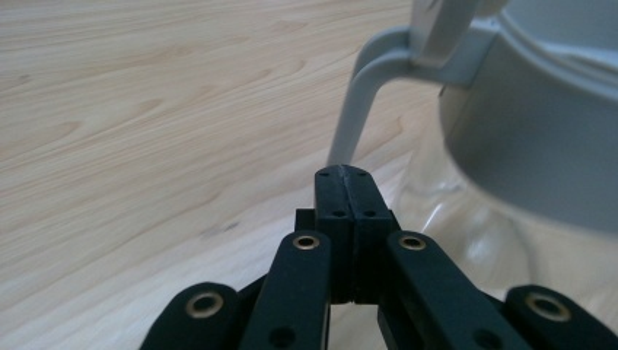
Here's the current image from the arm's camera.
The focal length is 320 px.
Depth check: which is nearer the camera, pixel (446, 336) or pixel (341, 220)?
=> pixel (446, 336)
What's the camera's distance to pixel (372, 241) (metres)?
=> 0.082 meters
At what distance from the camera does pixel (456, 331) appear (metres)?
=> 0.048 meters
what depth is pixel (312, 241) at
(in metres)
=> 0.075 meters
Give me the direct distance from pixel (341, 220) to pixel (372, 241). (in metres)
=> 0.010 meters
